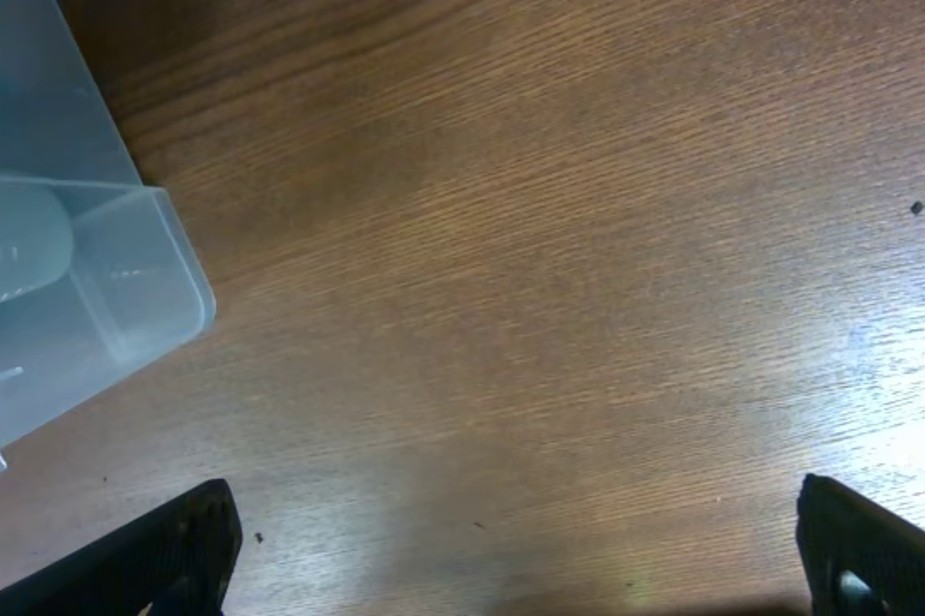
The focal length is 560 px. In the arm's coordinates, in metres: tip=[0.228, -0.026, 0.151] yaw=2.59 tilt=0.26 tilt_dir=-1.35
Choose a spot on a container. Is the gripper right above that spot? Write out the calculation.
Container: at (84, 285)
Going straight down, the gripper lands at: (571, 299)
Error right in the image ≈ -0.257 m
Error up in the image ≈ -0.006 m, after correcting for the viewing angle (in raw pixels, the point is above the landing spot)
Image right, in the arm's axes = (cos(yaw), sin(yaw)) = (cos(2.59), sin(2.59)) = (-0.852, 0.524)
Image up, in the arm's axes = (-sin(yaw), cos(yaw)) = (-0.524, -0.852)
Move = error right × image right + error up × image up = -0.257 × (-0.852, 0.524) + (-0.006) × (-0.524, -0.852) = (0.222, -0.130) m
New position = tip + move = (0.228, -0.026) + (0.222, -0.130) = (0.450, -0.156) m
Distance to move = √(0.222² + (-0.130)²) = 0.257 m
Lined up (within 0.02 m)? 0.257 ≥ 0.02, so no
